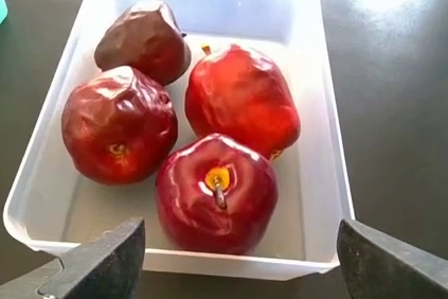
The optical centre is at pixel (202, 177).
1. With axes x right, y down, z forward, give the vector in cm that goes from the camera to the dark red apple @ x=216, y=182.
(0.7, 0.3, 17.9)
